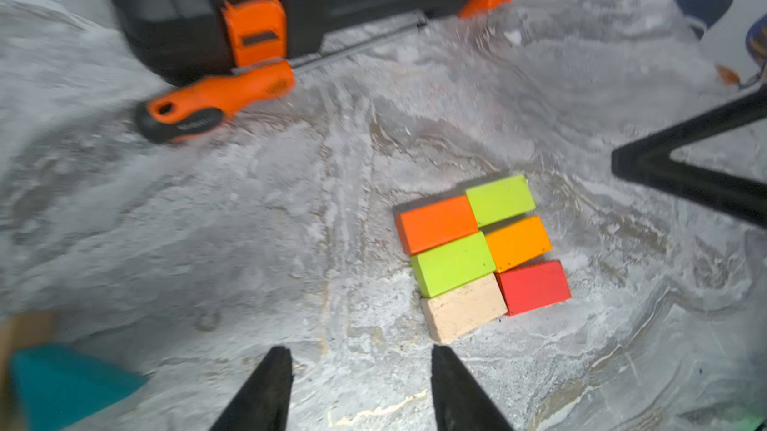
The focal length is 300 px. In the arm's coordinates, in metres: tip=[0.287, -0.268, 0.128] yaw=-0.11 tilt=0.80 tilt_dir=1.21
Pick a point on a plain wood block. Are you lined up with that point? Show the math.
Plain wood block: pixel (470, 305)
Spot straight below the gripper: (319, 324)
Error right in the image ≈ 0.109 m
Error up in the image ≈ 0.010 m
Image right, in the arm's axes = (cos(yaw), sin(yaw)) = (cos(-0.11), sin(-0.11)) = (0.994, -0.110)
Image up, in the arm's axes = (-sin(yaw), cos(yaw)) = (0.110, 0.994)
Move = error right · image right + error up · image up = 0.109 · (0.994, -0.110) + 0.010 · (0.110, 0.994) = (0.109, -0.002) m
New position = tip + move = (0.287, -0.268) + (0.109, -0.002) = (0.396, -0.270) m
Distance to move = √(0.109² + (-0.002)²) = 0.109 m
Lined up (within 0.02 m)? 0.109 ≥ 0.02, so no
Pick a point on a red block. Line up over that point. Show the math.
Red block: pixel (533, 287)
Spot straight below the gripper: (319, 324)
Error right in the image ≈ 0.164 m
Error up in the image ≈ 0.022 m
Image right, in the arm's axes = (cos(yaw), sin(yaw)) = (cos(-0.11), sin(-0.11)) = (0.994, -0.110)
Image up, in the arm's axes = (-sin(yaw), cos(yaw)) = (0.110, 0.994)
Move = error right · image right + error up · image up = 0.164 · (0.994, -0.110) + 0.022 · (0.110, 0.994) = (0.165, 0.004) m
New position = tip + move = (0.287, -0.268) + (0.165, 0.004) = (0.452, -0.264) m
Distance to move = √(0.165² + 0.004²) = 0.165 m
Lined up before the move (within 0.02 m)? 0.165 ≥ 0.02, so no
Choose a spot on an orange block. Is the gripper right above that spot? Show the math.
Orange block: pixel (442, 222)
Spot straight below the gripper: (319, 324)
Error right in the image ≈ 0.090 m
Error up in the image ≈ 0.067 m
Image right, in the arm's axes = (cos(yaw), sin(yaw)) = (cos(-0.11), sin(-0.11)) = (0.994, -0.110)
Image up, in the arm's axes = (-sin(yaw), cos(yaw)) = (0.110, 0.994)
Move = error right · image right + error up · image up = 0.090 · (0.994, -0.110) + 0.067 · (0.110, 0.994) = (0.097, 0.057) m
New position = tip + move = (0.287, -0.268) + (0.097, 0.057) = (0.384, -0.211) m
Distance to move = √(0.097² + 0.057²) = 0.113 m
Lined up (within 0.02 m)? 0.113 ≥ 0.02, so no
